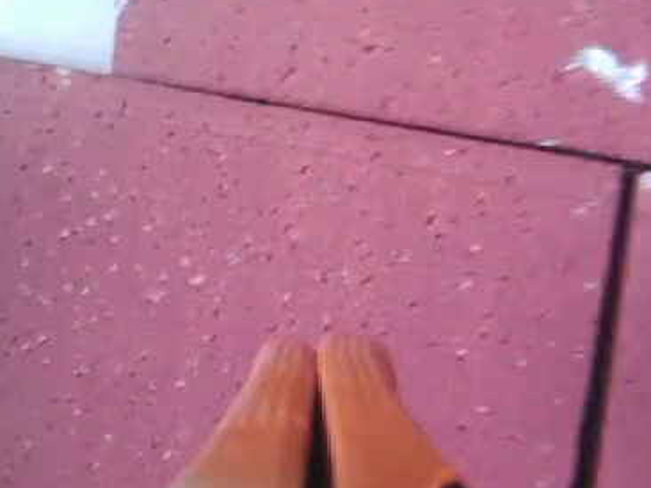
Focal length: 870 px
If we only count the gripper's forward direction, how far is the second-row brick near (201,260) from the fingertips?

8.8 centimeters forward.

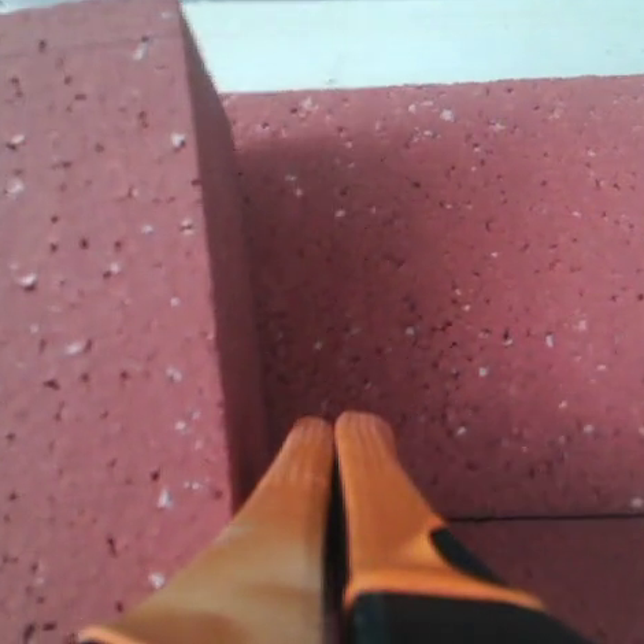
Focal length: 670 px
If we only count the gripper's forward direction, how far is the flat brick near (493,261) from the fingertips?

5.7 centimeters forward.

